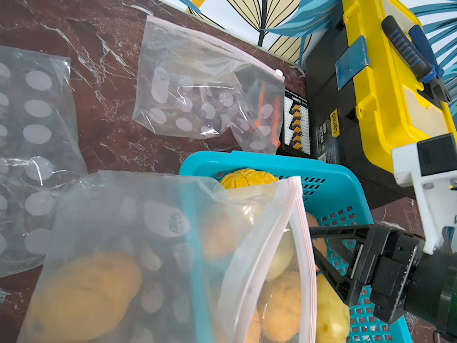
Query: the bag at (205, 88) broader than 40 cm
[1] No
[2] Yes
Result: 1
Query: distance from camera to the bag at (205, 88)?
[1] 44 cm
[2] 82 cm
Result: 1
